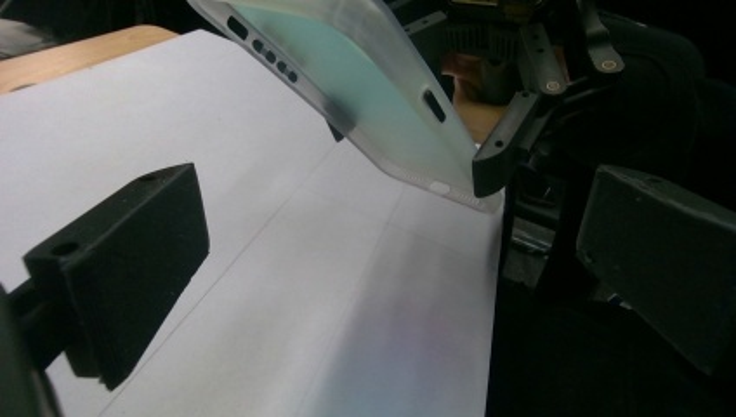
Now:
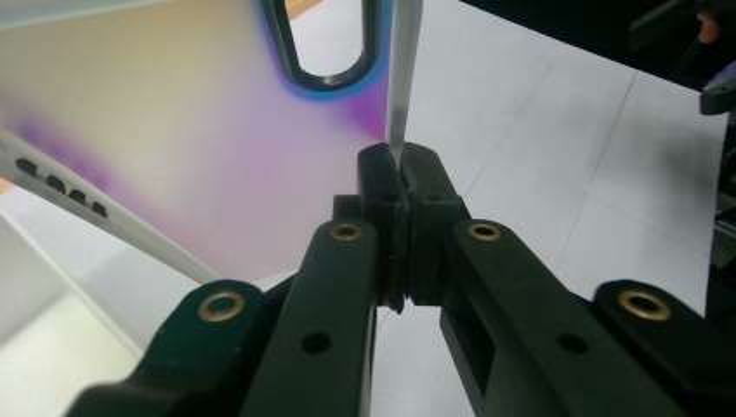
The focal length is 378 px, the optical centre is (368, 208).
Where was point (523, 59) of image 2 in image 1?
hidden
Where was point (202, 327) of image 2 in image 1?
on the gripper
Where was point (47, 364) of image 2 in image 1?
out of view
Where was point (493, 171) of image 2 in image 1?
[293, 207]
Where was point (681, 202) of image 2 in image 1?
[474, 224]
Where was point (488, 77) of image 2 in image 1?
[300, 123]
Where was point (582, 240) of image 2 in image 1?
[380, 268]
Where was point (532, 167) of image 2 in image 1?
[334, 202]
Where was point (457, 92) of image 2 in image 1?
[265, 137]
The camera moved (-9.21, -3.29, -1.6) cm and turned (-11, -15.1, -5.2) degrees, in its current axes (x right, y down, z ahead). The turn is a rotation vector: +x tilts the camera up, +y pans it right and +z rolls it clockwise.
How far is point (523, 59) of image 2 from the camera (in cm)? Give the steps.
In image 1: hidden, so can't triangulate
Estimated depth ≈ 46.8 cm
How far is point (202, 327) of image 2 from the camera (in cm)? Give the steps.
In image 1: it moves with the camera, so can't triangulate
Estimated depth ≈ 5.8 cm
